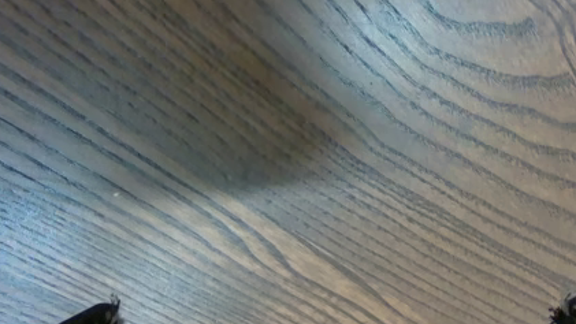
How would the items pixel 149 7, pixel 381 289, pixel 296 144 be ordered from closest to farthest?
pixel 149 7 < pixel 296 144 < pixel 381 289

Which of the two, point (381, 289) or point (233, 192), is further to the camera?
point (381, 289)

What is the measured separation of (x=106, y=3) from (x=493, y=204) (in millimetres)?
164

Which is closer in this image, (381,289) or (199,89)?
(199,89)

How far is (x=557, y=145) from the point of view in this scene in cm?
17.7

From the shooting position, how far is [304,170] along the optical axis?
168 millimetres

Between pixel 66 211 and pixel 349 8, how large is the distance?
0.119 meters

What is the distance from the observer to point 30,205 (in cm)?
16.2

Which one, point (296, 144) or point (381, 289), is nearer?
point (296, 144)

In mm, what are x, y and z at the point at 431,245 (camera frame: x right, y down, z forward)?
(64, 37, 190)

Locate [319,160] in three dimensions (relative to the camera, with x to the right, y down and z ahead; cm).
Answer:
(1.2, 0.0, 16.7)

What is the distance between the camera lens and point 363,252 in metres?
0.187

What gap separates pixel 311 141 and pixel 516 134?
0.280 feet

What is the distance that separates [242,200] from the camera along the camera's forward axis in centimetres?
17.0

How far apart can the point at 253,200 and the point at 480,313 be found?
13.3 cm

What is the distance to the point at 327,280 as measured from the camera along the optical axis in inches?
7.51

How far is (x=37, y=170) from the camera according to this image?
15.7 centimetres

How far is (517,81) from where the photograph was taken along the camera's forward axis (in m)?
0.163

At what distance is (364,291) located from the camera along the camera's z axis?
19.6 centimetres

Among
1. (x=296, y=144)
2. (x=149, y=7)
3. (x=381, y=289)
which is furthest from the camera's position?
(x=381, y=289)

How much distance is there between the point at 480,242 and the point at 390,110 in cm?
8.1

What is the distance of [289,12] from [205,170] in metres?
0.062

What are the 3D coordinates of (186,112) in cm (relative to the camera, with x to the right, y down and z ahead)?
(-3.3, -1.6, 15.4)
